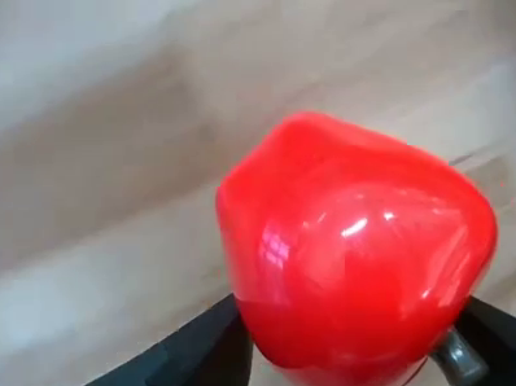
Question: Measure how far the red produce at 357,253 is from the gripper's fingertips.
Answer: About 3.7cm straight-line.

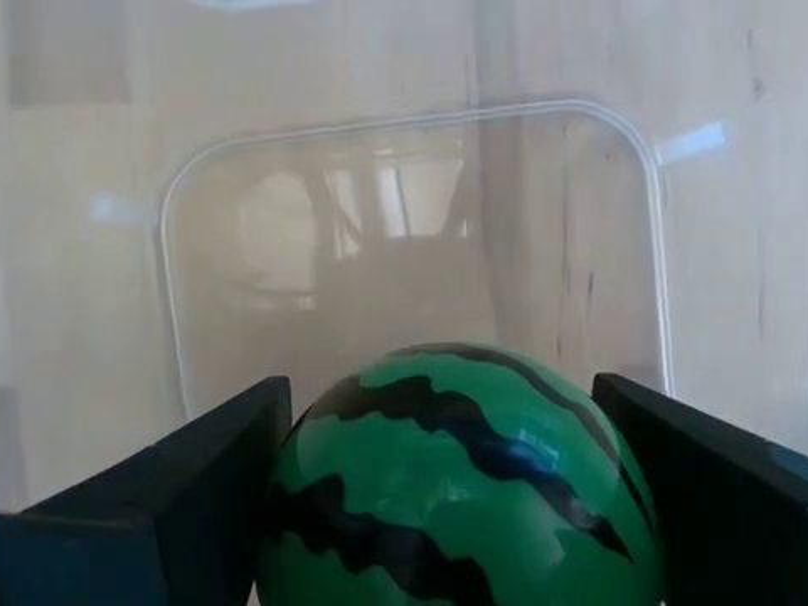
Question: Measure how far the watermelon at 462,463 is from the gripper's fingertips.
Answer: About 4.3cm straight-line.

